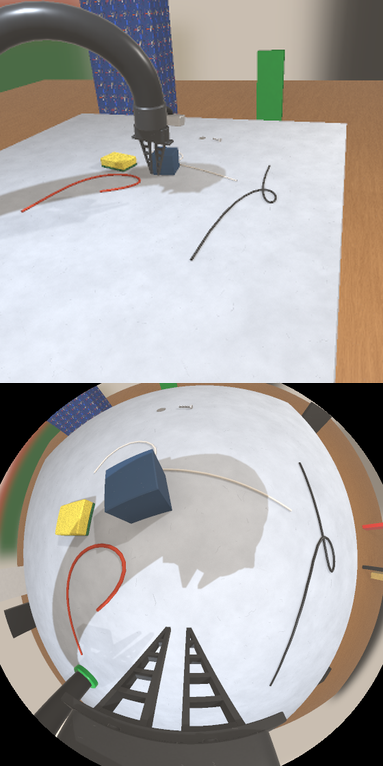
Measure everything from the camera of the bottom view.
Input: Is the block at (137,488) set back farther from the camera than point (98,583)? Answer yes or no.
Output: No
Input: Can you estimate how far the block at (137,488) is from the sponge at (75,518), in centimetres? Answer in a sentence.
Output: It's about 14.2 centimeters.
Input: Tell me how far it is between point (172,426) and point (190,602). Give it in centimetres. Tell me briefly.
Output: Straight line: 32.2 centimeters.
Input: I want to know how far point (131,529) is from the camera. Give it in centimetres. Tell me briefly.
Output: About 16.3 centimeters.
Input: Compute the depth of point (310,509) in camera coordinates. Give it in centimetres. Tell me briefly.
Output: 13.6 centimeters, roughly.
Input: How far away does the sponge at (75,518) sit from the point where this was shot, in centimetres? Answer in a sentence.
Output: That's 13.9 centimeters.
